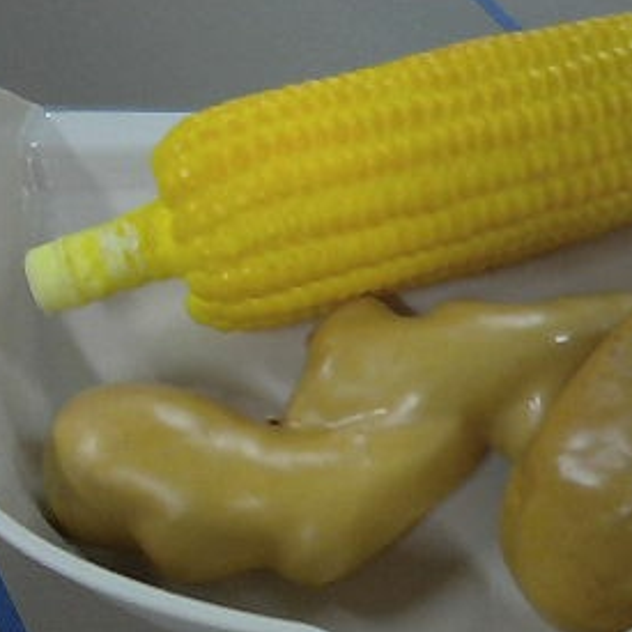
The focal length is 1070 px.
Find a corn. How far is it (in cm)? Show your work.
Position in the image: (474, 155)
Edges: (448, 47), (506, 262)
Span in the image = sqrt((506 - 448)^2 + (262 - 47)^2) = 223 px
Actual span ≈ 4.0 cm
Depth = focal length * actual span / span in the image = 1070 * 4.0 / 223 = 19.2 cm
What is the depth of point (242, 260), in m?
0.190
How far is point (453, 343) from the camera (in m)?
0.188
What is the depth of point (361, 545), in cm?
18.3
